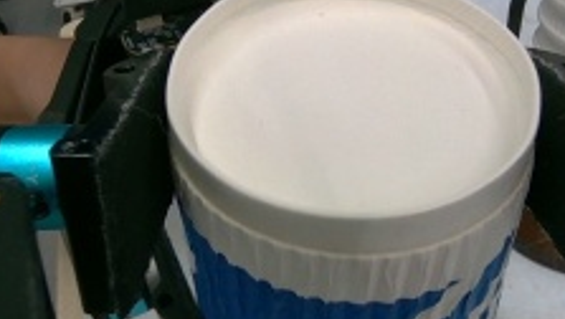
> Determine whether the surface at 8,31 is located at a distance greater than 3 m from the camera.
no
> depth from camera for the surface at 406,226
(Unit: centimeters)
7
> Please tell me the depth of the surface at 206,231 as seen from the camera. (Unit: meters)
0.09
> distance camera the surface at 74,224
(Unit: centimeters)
8
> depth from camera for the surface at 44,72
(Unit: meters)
0.27
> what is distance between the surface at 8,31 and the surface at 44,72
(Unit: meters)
1.99
